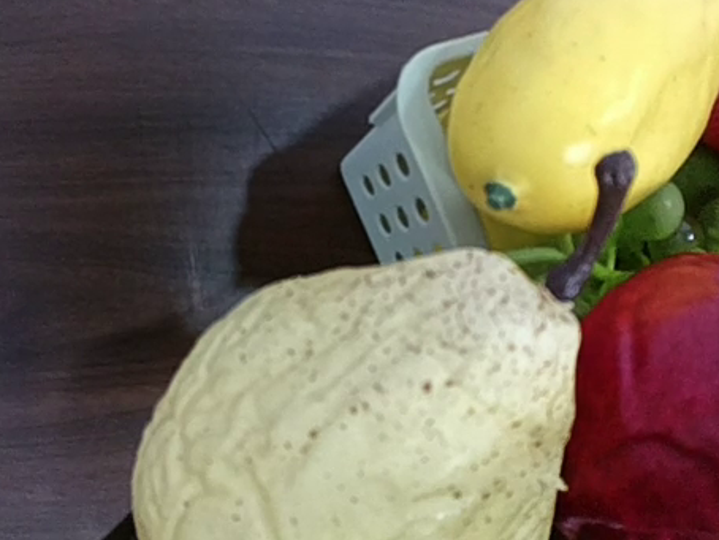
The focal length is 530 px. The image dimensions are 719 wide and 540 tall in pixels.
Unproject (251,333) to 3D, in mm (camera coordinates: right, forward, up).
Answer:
(-15, 72, -9)

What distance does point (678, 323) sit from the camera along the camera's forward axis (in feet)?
0.245

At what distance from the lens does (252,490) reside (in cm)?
5.7

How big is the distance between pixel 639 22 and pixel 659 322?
0.060m

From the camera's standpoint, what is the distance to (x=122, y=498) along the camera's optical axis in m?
0.168

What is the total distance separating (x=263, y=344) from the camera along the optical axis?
0.069m

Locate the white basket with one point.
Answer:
[407, 186]

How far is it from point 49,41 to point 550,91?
0.183m

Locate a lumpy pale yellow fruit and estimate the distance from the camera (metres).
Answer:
(357, 444), 0.056 metres

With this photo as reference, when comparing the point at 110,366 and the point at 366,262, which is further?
the point at 366,262

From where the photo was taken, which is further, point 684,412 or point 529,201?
point 529,201

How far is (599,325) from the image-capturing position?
0.276 feet

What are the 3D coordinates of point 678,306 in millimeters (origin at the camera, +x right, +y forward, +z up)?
(52, 76, -6)

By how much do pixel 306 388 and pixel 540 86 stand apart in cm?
6.9

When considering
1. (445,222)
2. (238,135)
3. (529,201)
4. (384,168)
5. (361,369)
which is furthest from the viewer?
(238,135)

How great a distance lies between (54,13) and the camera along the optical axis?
171 mm

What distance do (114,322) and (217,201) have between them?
0.189 feet

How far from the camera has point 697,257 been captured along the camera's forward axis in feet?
0.282

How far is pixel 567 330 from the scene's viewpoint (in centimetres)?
6.5
